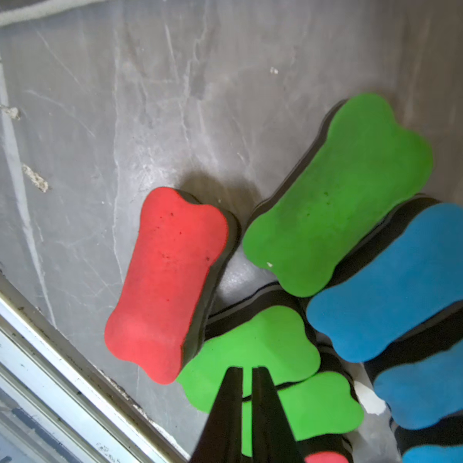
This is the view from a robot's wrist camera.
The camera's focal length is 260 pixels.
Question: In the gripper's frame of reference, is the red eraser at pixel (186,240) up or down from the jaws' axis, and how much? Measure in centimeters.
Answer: up by 3.9

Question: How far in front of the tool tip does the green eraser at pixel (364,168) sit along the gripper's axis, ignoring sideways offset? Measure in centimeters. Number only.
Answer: 2.9

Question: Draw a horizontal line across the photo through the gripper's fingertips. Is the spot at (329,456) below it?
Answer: yes

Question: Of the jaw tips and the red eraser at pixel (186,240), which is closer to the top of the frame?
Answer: the red eraser at pixel (186,240)

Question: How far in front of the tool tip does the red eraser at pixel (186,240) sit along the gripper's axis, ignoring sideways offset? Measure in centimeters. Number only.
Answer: 2.9

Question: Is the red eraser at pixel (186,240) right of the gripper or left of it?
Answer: left

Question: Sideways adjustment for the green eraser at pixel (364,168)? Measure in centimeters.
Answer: right by 4.2

